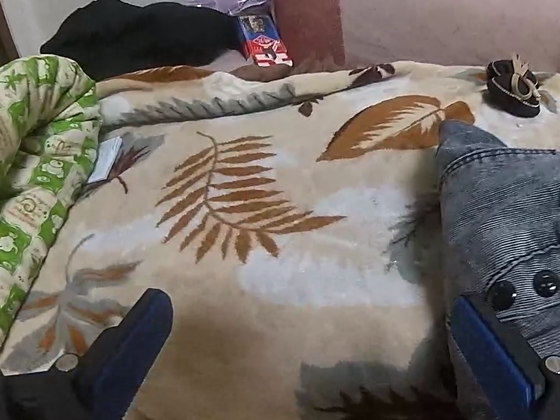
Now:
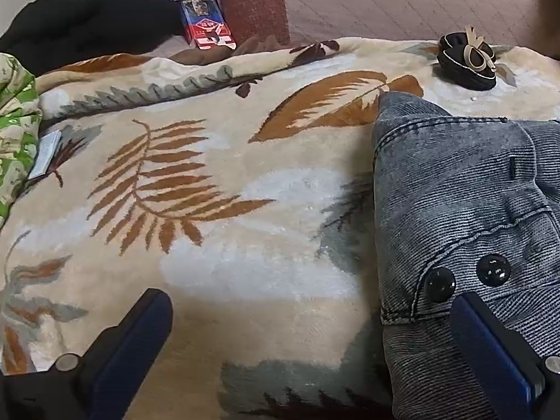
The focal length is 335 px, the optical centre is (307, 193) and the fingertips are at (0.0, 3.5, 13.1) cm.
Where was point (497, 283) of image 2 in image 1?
[548, 294]
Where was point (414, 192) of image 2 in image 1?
[480, 215]
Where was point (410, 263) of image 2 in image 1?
[477, 276]
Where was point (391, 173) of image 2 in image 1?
[458, 197]
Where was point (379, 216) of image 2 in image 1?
[448, 235]
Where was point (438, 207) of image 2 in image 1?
[501, 229]
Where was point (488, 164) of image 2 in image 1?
[542, 193]
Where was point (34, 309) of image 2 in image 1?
[101, 310]
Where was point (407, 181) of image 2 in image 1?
[473, 205]
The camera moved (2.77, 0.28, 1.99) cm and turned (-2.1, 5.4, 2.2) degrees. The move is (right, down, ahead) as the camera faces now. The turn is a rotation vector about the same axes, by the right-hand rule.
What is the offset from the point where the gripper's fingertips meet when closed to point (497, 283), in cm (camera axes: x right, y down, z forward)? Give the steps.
Match in image 1: (548, 294)
Lens distortion: too large to triangulate
Depth by eye ≈ 11.5 cm
Right of the camera ≈ 7.6 cm
Down from the camera ≈ 3.6 cm
From the fingertips = (right, down, depth) − fingertips = (7.6, 3.6, 11.5) − (0.0, 3.5, 13.1) = (7.6, 0.1, -1.6) cm
Would the fingertips close on that exact spot? no
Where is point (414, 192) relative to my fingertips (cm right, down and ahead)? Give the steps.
Match in image 1: (480, 215)
Lens distortion: too large to triangulate
Depth by eye ≈ 15.7 cm
Right of the camera ≈ 5.2 cm
Down from the camera ≈ -0.1 cm
From the fingertips = (right, down, depth) − fingertips = (5.2, -0.1, 15.7) − (0.0, 3.5, 13.1) = (5.2, -3.6, 2.6) cm
Would the fingertips close on that exact spot? no
